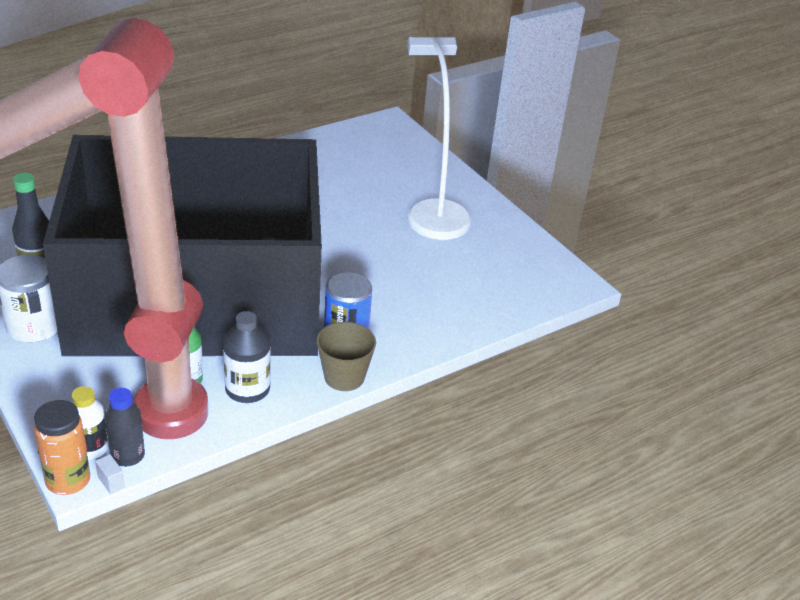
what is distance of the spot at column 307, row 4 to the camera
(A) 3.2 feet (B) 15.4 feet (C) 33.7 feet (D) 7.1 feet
(B) 15.4 feet
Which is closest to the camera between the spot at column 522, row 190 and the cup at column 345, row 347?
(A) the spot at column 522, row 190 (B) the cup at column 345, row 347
(B) the cup at column 345, row 347
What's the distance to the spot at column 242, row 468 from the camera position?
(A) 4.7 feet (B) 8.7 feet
(B) 8.7 feet
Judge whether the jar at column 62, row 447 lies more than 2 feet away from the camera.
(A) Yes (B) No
(A) Yes
